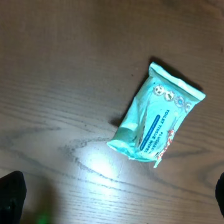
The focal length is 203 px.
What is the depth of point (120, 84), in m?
0.271
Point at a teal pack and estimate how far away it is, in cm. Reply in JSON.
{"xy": [156, 114], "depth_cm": 24.7}
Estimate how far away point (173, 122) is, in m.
0.247
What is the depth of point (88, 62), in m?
0.261
